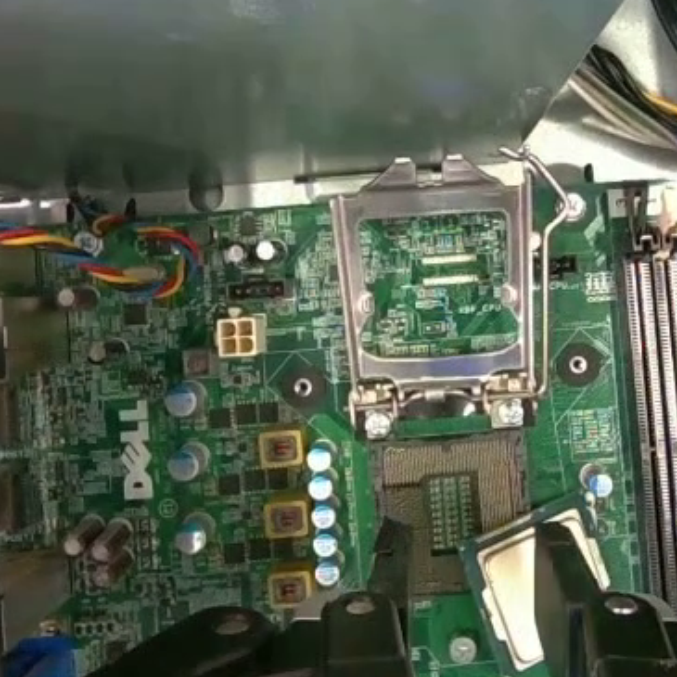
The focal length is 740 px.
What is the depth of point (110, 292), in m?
0.200
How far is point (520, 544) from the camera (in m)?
0.191
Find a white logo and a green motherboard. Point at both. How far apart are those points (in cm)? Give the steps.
White logo: pixel (140, 485), depth ≈ 19.7 cm
Green motherboard: pixel (234, 488), depth ≈ 19.7 cm
Difference across the image ≈ 2.6 cm
Depth difference = 19.7 − 19.7 = 0.0 cm
Total distance = √(difference across the image² + depth difference²) = √(2.6² + 0.0²) = 2.6 cm
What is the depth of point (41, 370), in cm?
19.8
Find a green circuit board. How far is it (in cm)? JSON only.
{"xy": [134, 353], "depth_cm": 19.9}
